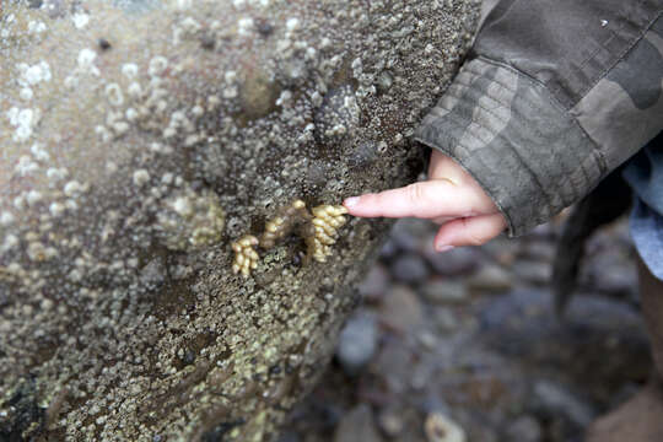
true-size winner the jacket cuff at (x=513, y=141) vs the pebble at (x=357, y=343):
jacket cuff
the jacket cuff at (x=513, y=141) camera range (centimetres):
41.3
